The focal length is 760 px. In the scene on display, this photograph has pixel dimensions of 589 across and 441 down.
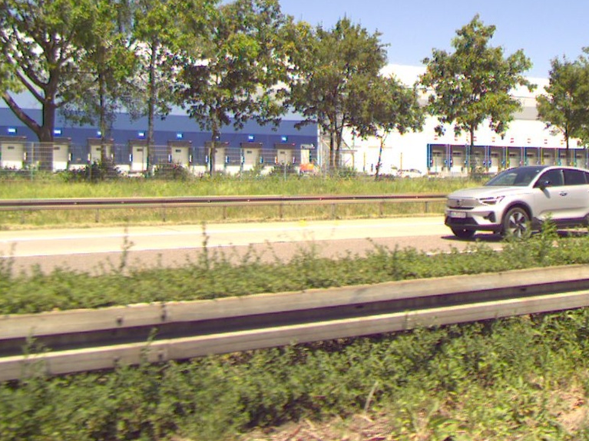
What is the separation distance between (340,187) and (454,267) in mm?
26095

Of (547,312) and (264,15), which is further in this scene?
(264,15)

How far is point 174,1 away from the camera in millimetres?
34029

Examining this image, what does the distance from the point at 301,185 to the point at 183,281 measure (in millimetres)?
26280

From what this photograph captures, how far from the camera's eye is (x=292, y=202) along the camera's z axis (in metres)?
28.5

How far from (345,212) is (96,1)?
1587 centimetres

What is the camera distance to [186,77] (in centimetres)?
4688

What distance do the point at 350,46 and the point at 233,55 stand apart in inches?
298

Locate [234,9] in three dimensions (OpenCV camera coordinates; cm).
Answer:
(-338, -1150, 4214)

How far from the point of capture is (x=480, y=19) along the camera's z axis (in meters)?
47.5

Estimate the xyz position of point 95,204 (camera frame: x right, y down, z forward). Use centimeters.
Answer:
(-649, -53, 2516)

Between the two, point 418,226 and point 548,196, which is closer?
point 548,196

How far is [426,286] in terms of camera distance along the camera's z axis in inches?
184

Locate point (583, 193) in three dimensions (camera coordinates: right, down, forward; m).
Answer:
(6.50, -0.58, 16.74)

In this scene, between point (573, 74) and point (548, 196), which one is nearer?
point (548, 196)

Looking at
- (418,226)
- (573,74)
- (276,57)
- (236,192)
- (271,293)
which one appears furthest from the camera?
(573,74)

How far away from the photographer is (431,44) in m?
47.7

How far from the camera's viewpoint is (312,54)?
44.4 metres

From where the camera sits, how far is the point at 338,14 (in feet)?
154

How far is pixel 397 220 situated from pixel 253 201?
27.3 ft

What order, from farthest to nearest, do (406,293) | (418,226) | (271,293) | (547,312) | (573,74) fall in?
1. (573,74)
2. (418,226)
3. (547,312)
4. (406,293)
5. (271,293)

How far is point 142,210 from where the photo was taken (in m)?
25.2

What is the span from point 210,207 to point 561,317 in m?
21.5
